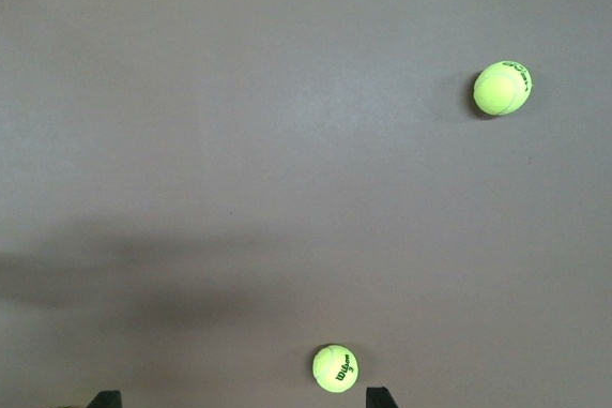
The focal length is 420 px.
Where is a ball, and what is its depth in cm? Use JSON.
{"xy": [503, 84], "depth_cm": 51.9}
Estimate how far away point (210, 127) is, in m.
0.598
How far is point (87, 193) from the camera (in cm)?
62.3
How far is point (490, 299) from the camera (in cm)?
63.4
